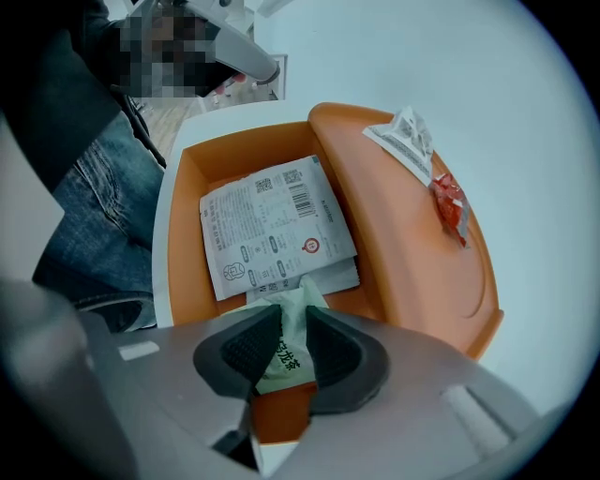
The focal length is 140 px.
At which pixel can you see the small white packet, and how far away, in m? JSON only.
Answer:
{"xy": [402, 141], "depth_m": 0.090}

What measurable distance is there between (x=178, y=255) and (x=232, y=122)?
0.26m

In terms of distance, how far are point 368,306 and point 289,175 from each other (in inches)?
5.48

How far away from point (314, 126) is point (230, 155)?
0.09 metres

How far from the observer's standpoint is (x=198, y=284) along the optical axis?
9.5 cm

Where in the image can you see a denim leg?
[102,217]

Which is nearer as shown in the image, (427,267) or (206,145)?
(427,267)

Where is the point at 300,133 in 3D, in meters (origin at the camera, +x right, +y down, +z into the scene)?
(0.003, -0.104, 0.123)

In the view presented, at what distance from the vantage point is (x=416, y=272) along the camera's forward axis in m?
0.07

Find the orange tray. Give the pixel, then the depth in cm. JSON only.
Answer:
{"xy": [187, 273], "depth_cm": 8.5}

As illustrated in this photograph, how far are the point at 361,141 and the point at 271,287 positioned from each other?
14.2cm

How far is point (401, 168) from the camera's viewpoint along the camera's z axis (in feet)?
0.31

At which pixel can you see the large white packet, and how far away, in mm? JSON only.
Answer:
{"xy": [273, 225], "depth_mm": 110}

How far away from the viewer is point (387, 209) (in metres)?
0.08

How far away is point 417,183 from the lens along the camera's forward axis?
9.1 centimetres

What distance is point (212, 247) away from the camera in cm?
10.9

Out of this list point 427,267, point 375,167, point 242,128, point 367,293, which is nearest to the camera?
point 427,267

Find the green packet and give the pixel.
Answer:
(298, 305)

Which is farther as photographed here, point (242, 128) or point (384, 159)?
point (242, 128)

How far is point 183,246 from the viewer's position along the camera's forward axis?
8.8 cm

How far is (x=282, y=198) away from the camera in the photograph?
114 mm

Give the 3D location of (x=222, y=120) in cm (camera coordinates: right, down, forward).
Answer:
(-14.4, -22.6, 20.7)

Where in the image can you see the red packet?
[451, 206]
